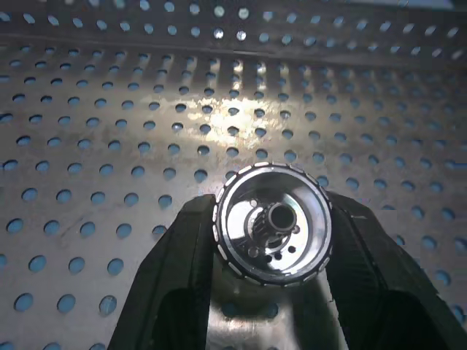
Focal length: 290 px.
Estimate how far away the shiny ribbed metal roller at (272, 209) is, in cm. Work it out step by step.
Real size ≈ 3.8 cm
Opposite edges: (272, 163), (272, 284)
Size in pixels = 284 - 163 = 121 px
Distance = focal length · real size / size in pixels = 290 · 3.8 / 121 = 9.1 cm
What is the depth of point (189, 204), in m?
0.096
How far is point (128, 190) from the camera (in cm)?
13.7
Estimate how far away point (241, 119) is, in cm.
16.9
